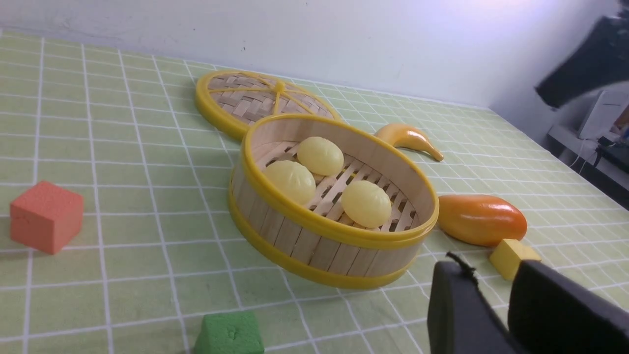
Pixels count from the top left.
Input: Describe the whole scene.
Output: A round steamer-style container holding three pale, rounded pieces sits on a greenish tiled surface, with its lid resting behind it. Orange-brown items lie to the right, and red, green and yellow blocks are spread around. Dark gripper parts show at the lower right edge.
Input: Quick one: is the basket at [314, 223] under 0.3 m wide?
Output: yes
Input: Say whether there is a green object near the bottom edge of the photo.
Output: Yes, there is a green object near the bottom edge.
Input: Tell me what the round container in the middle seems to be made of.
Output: Bamboo or wood
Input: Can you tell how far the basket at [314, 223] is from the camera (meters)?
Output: approximately 0.37 m
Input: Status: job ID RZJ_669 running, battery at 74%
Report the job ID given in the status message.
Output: The job ID is RZJ_669.
